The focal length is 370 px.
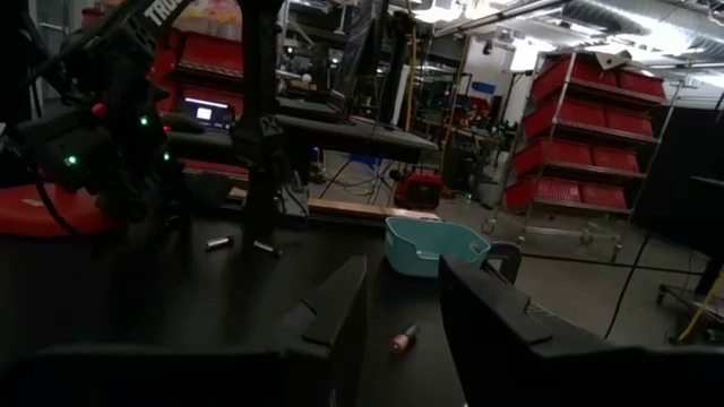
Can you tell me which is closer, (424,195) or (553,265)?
(553,265)

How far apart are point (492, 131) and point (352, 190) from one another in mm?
2571

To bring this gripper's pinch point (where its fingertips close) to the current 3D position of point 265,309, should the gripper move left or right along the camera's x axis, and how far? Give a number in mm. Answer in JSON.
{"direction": "left", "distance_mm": 120}

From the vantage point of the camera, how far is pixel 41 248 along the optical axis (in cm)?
42.5

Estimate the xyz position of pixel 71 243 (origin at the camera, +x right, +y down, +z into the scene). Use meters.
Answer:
(-0.360, 0.046, 0.446)

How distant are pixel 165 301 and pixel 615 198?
12.960ft

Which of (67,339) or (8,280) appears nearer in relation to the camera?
(67,339)

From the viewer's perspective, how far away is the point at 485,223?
140.46 inches

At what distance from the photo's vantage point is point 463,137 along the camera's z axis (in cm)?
499.4

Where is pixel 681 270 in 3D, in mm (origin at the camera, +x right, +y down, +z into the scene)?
(2852, 586, 3286)

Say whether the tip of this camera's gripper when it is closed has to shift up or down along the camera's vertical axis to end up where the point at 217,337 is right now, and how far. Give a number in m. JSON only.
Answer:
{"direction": "down", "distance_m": 0.106}

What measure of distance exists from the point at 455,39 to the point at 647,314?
404.2cm

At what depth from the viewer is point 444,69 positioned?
5088 mm

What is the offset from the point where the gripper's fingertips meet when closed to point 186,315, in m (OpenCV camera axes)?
(-0.191, 0.092, 0.258)

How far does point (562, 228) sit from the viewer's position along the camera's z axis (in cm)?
354.9

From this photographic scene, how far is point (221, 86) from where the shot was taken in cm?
235.4

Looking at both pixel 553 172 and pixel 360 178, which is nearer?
pixel 553 172

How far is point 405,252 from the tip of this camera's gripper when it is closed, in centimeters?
42.9

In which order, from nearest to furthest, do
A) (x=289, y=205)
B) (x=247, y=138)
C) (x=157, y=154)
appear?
(x=157, y=154) → (x=247, y=138) → (x=289, y=205)

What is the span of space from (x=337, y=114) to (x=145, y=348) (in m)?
1.059

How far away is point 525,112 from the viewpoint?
3.337 metres

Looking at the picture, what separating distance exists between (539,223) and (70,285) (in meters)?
3.679

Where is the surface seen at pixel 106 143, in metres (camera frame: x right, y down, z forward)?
(-0.287, -0.070, 0.404)

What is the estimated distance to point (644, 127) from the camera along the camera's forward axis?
127.04 inches

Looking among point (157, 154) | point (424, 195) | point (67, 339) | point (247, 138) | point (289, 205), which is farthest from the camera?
point (424, 195)

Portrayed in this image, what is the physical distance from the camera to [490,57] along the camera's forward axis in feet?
16.523

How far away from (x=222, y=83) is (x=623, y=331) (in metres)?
2.921
